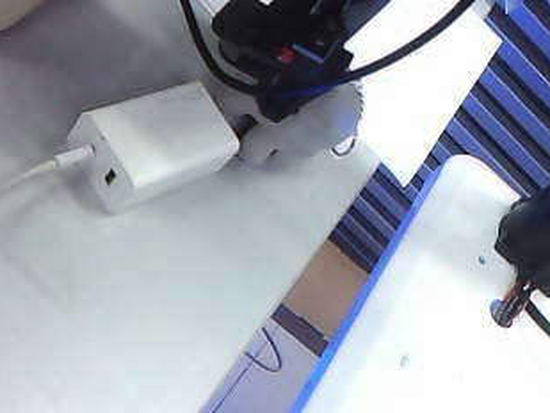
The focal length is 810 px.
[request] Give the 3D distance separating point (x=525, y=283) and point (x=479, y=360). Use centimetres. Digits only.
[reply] 7.0
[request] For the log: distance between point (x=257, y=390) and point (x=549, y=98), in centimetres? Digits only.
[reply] 60.1
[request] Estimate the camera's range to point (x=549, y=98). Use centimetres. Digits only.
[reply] 106.2
